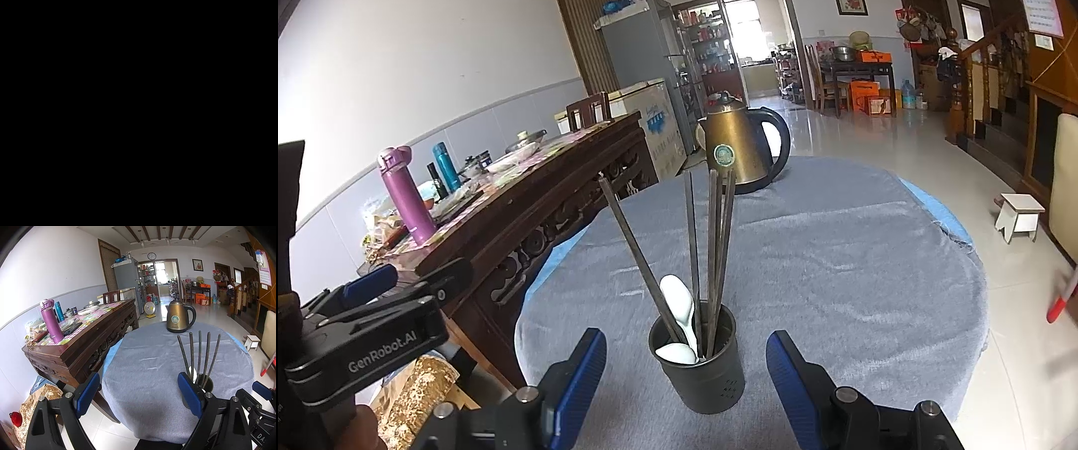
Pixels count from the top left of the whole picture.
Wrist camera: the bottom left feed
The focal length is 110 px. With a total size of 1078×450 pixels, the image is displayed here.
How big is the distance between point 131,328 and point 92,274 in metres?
1.705

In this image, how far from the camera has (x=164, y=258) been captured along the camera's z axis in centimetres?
341.8

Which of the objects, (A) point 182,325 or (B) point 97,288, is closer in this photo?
(A) point 182,325

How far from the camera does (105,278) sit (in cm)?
230.4

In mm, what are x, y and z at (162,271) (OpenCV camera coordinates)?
(1176, -3423, 4064)

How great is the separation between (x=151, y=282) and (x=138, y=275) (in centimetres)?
154.5

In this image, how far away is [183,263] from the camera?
3.323m

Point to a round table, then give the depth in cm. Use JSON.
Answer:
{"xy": [148, 357], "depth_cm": 54.1}

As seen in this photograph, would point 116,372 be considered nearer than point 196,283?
Yes

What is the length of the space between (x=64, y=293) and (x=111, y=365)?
4.911ft

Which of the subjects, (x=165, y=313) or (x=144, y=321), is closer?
(x=144, y=321)

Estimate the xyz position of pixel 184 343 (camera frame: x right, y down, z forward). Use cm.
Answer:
(27.9, -0.3, 58.7)

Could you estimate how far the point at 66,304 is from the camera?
4.124 feet

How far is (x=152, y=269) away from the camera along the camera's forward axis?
3.937 meters

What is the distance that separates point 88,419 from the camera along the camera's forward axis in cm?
78.2

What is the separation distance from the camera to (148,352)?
57.6cm

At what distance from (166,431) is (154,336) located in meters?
0.582

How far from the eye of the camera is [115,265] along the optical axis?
8.208 feet
